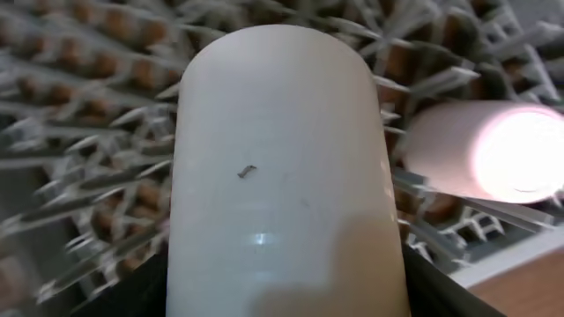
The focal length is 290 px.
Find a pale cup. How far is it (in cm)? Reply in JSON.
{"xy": [282, 177], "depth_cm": 6.7}
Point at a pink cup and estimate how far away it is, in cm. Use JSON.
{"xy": [485, 150], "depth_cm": 16.1}
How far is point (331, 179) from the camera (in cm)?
6.9
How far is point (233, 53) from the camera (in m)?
0.079
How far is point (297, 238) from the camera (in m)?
0.063
